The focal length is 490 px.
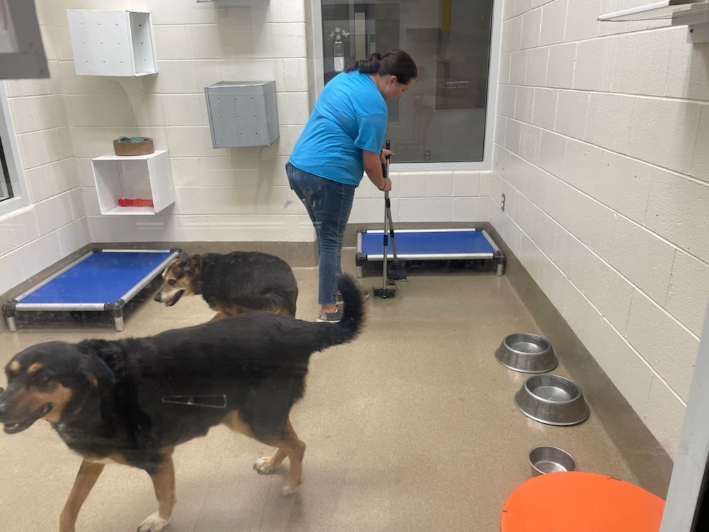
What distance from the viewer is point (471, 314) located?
2.27 meters

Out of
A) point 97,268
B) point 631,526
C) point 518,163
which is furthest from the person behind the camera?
point 518,163

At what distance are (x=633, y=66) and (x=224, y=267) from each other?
51.1 inches

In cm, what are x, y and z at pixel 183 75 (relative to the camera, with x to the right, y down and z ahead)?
(-52, -58, 148)

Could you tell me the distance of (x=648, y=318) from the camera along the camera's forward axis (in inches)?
52.8

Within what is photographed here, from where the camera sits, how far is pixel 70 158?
4.37 feet

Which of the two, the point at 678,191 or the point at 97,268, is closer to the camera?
the point at 678,191

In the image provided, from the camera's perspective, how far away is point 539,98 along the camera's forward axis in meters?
2.20

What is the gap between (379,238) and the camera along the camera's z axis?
2.47 meters

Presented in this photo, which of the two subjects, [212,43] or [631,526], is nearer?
[631,526]

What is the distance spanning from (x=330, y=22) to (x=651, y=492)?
2.05 metres

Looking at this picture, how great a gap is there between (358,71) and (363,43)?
1.97ft

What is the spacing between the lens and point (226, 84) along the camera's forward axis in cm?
154

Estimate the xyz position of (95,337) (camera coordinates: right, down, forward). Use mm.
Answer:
(-619, 169, 1163)

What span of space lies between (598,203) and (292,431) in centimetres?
123

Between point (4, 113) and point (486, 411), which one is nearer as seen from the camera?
point (4, 113)

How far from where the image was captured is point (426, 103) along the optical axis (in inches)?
111

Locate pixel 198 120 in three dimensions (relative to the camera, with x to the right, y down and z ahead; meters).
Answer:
(-0.49, -0.45, 1.52)

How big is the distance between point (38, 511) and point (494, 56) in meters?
2.91

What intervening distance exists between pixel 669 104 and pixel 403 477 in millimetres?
1230

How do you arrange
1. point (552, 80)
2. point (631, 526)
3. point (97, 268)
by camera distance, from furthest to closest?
point (552, 80) → point (97, 268) → point (631, 526)

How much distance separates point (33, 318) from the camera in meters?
1.19

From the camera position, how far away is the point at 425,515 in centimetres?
130
